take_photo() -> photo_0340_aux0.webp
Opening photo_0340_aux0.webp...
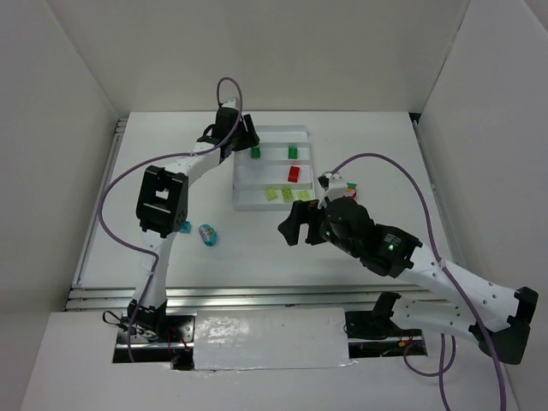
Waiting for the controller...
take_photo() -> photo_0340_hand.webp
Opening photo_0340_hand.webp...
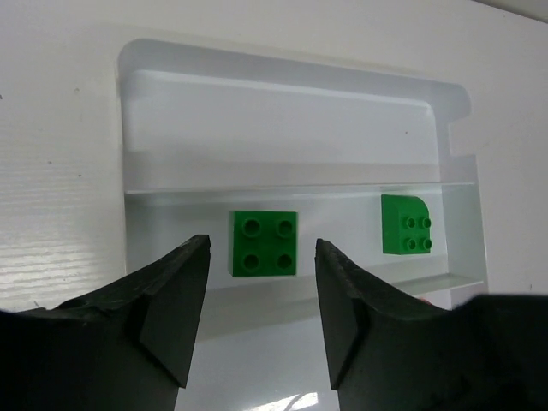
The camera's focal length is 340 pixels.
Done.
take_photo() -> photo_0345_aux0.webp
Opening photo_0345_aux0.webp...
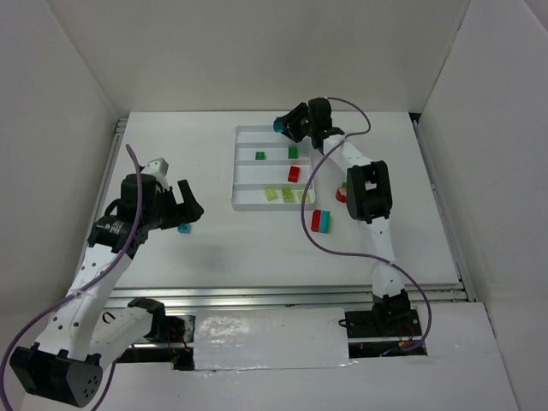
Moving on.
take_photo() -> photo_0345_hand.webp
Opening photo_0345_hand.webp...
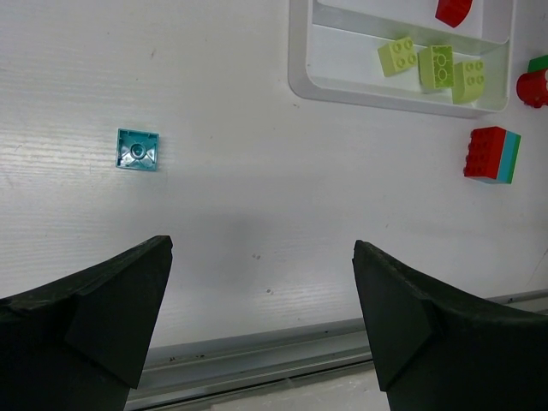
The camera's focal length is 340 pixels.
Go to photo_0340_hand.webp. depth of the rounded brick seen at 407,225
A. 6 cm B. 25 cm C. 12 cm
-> B
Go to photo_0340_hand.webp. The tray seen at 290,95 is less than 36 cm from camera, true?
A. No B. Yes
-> B
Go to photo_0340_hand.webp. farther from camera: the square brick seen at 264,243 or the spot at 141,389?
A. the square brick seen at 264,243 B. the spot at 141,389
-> A
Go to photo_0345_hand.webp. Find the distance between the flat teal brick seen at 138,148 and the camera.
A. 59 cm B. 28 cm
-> B
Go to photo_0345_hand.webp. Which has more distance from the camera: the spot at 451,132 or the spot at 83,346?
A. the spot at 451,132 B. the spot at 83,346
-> A
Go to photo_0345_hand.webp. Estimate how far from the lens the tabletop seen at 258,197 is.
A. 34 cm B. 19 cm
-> A
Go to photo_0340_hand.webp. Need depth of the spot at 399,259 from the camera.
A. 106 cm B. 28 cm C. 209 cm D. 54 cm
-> B
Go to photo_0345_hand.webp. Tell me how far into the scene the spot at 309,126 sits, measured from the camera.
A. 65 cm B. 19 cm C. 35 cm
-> C
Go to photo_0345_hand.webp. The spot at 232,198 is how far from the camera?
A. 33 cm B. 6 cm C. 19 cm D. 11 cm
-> A
